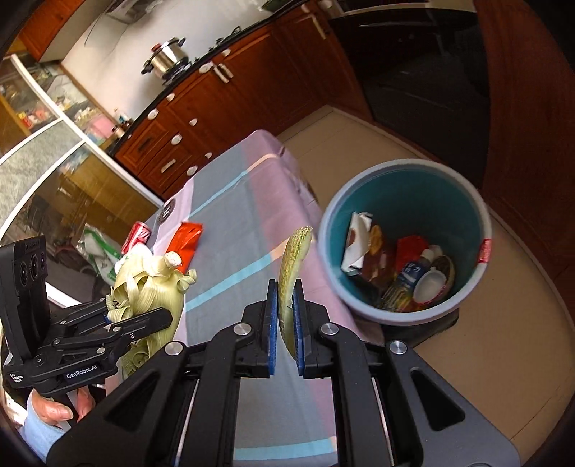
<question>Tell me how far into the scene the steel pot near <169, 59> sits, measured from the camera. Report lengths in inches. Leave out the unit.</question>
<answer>36.6</answer>
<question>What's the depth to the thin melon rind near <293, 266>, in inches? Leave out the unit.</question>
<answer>4.1</answer>
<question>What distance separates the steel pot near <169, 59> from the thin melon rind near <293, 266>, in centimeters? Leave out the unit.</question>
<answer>155.1</answer>
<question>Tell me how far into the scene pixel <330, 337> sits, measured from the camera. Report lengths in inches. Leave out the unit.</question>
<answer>2.8</answer>
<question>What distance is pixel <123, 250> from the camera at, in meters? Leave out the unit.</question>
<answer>0.452</answer>
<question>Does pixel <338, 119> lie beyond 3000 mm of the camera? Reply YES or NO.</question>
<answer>NO.</answer>
